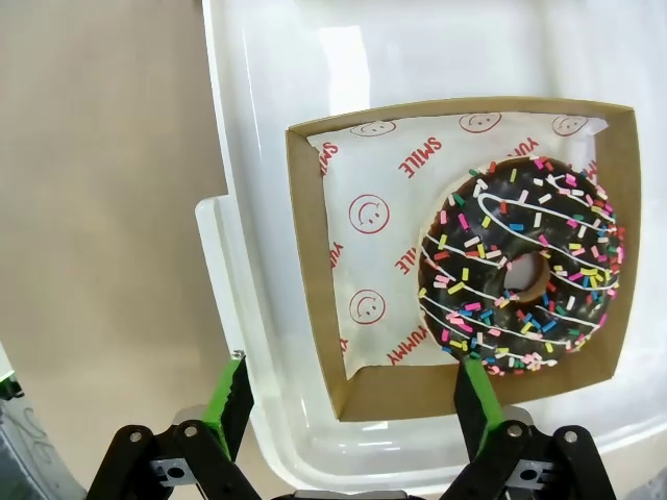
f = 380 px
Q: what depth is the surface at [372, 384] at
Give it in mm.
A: 179 mm
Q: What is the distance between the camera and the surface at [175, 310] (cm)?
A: 19.9 cm
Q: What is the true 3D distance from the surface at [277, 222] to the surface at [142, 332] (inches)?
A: 4.6 in
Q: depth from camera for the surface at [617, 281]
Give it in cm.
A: 13.0 cm
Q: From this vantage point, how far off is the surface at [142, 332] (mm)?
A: 207 mm
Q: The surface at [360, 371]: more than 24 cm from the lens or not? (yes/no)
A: no
